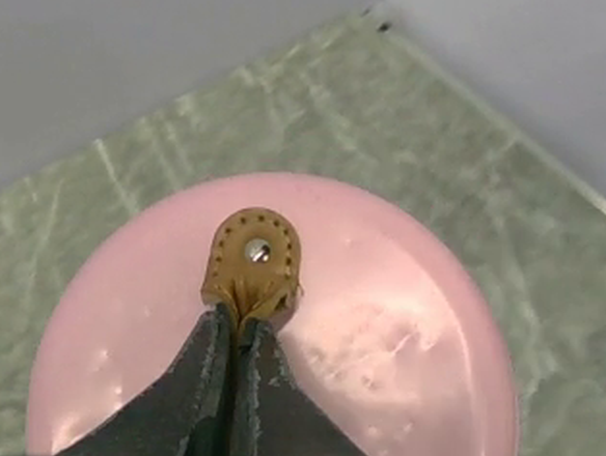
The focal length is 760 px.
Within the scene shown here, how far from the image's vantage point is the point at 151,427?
0.089 meters

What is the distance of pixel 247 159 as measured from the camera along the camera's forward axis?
2.127 feet

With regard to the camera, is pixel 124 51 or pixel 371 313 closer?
pixel 371 313

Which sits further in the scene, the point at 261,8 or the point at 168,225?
the point at 261,8

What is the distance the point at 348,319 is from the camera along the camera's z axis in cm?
16.1

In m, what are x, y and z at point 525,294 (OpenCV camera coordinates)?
(0.182, 0.055, 0.625)

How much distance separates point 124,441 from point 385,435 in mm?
80

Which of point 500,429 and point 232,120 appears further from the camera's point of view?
point 232,120

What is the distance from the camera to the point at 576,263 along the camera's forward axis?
0.658 metres

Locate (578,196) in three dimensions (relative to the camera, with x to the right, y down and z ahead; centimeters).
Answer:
(25.4, -2.9, 70.8)

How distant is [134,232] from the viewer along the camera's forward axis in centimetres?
17.2

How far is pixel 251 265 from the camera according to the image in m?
0.161

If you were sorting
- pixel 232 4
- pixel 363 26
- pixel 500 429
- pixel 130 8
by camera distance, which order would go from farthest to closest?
pixel 363 26 → pixel 232 4 → pixel 130 8 → pixel 500 429

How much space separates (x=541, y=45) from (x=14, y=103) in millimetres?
484

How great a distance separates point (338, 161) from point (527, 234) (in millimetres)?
177

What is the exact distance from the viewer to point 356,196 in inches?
6.80

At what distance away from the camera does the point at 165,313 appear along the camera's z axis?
6.42 inches

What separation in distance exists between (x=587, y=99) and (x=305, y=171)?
28.5 centimetres

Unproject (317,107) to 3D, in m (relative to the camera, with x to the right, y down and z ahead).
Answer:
(0.013, -0.111, 0.705)

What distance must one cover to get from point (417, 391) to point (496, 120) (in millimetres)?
629

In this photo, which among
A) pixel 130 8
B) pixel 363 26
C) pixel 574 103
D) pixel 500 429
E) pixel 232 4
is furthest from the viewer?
pixel 363 26

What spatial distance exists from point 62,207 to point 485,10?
454 millimetres

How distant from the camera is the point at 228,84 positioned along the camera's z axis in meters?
0.698
